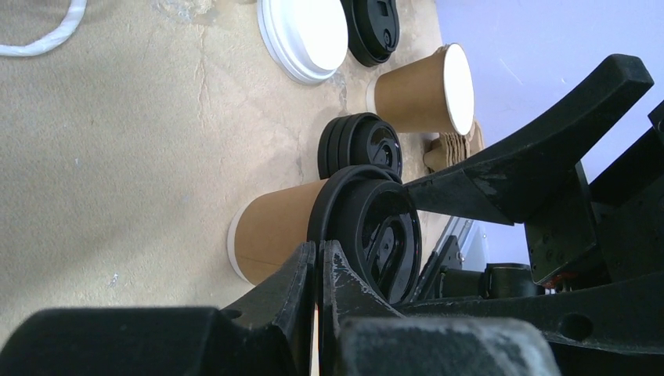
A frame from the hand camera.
[INFO] estimated depth of the spot at (41, 240) (centimetres): 14
[INFO] the spot at (43, 85) depth (from camera) (centimetres): 14
[INFO] range to the spot at (431, 160) (centimetres): 48
[INFO] real distance the spot at (43, 85) to the spot at (635, 284) (centimetres): 23
[INFO] less depth (the spot at (542, 117) vs the spot at (635, 284)): spot at (635, 284)
